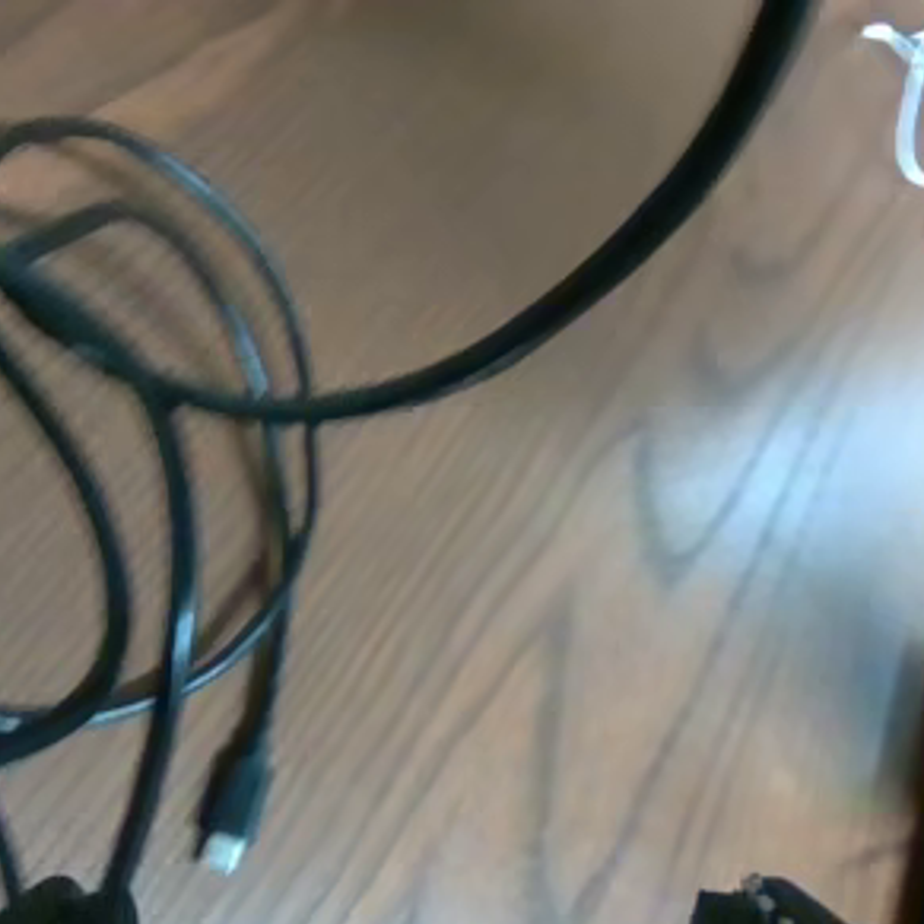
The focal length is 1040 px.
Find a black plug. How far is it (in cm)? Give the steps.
Location: (239, 779)
Edge pixels: (215, 867), (253, 733)
Size in the image = √((253 − 215)² + (867 − 733)²) = 139 px
Physical size ≈ 3.4 cm
Distance = focal length × physical size ÷ size in the image = 1040 × 3.4 ÷ 139 = 25.4 cm
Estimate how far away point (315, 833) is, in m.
0.263
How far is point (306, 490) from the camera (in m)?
0.292
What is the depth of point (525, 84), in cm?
41.0
